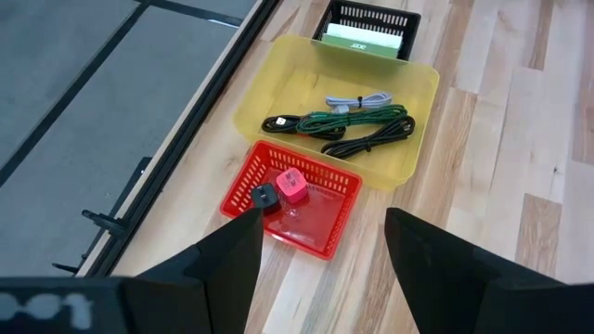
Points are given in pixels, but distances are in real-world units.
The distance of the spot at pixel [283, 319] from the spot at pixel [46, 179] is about 156.0 centimeters.
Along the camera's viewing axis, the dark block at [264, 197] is 39.3 centimeters out.
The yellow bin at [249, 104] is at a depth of 45.5 centimeters.
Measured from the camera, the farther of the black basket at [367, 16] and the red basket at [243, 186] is the black basket.
